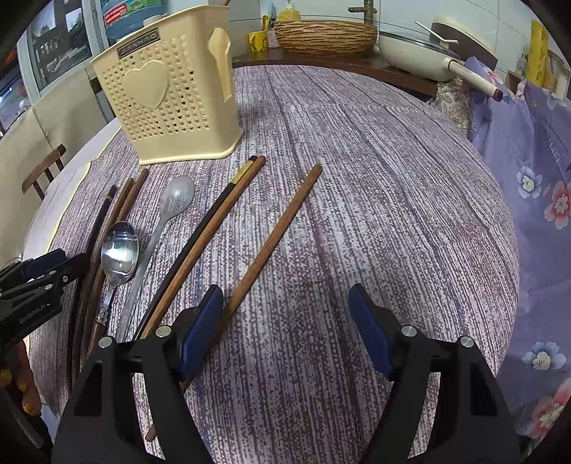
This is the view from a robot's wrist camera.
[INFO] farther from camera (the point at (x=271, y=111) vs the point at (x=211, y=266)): The point at (x=271, y=111)
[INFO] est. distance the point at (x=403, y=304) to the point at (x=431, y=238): 60 mm
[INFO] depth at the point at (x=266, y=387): 93 mm
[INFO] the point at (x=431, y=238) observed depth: 139 mm
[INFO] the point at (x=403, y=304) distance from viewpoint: 114 mm
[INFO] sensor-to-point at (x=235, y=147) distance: 217 mm
